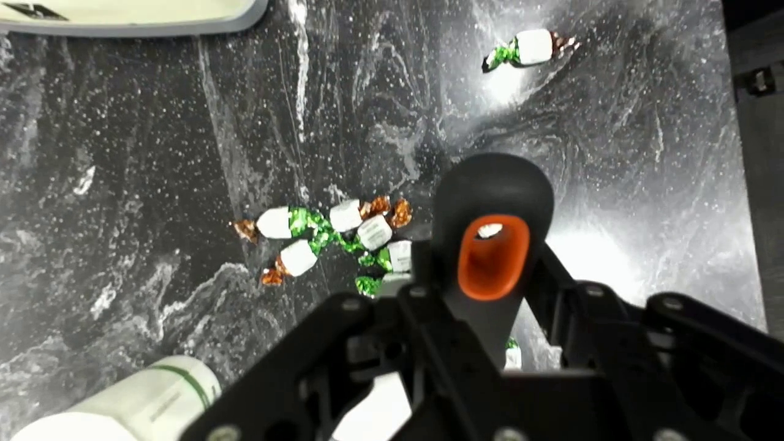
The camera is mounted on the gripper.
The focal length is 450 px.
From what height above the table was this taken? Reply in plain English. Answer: It's 322 mm up.
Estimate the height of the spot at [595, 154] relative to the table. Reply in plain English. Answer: It's 0 mm up.
